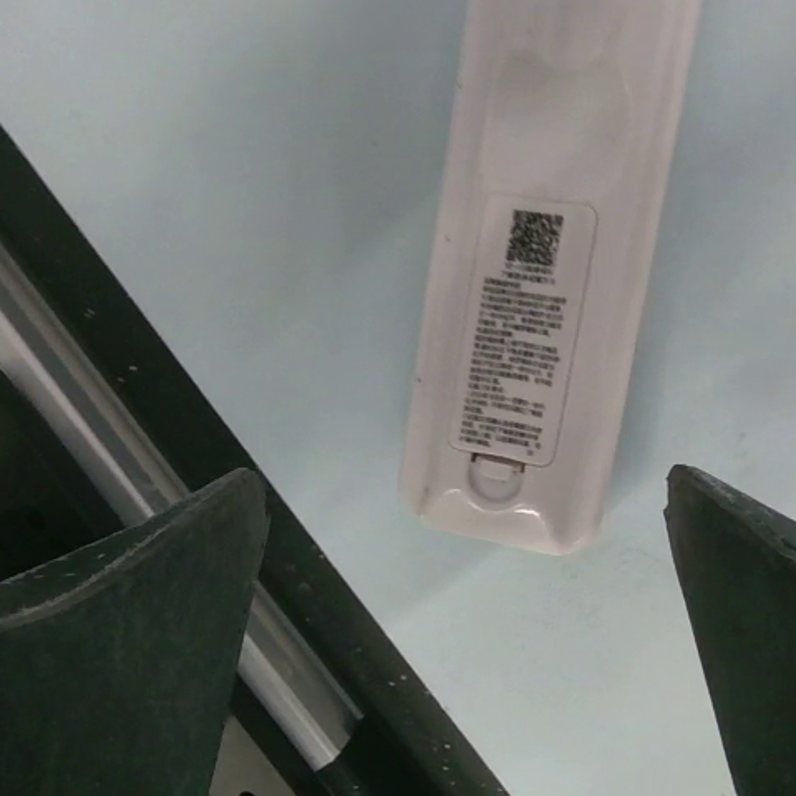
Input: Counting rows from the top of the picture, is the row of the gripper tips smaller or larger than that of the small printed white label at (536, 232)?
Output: larger
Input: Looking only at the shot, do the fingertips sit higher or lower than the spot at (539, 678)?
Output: higher
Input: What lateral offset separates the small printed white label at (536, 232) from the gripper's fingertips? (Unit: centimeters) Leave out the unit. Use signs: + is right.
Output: 1.5
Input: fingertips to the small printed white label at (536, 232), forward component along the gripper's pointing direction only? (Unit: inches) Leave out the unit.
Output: 1.6
